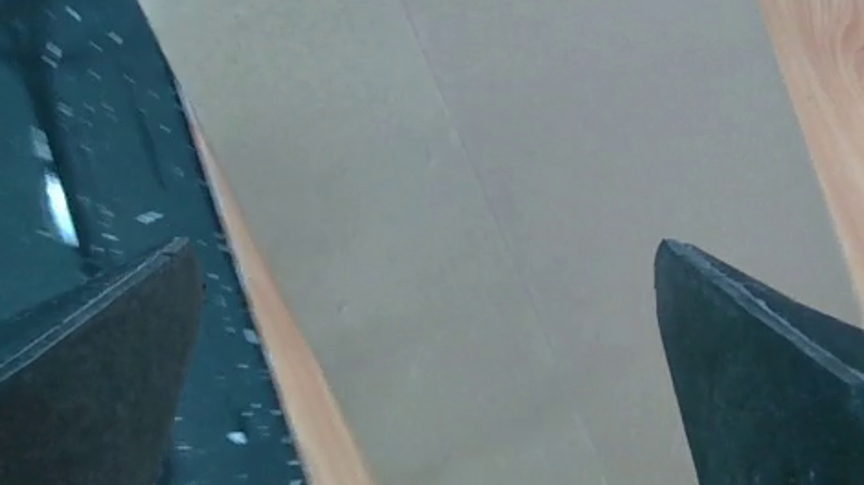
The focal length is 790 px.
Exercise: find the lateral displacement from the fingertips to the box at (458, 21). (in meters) right 0.013 meters
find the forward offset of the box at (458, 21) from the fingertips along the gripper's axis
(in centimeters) 8.2 centimeters
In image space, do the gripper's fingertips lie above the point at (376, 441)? yes
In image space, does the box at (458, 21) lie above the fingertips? yes
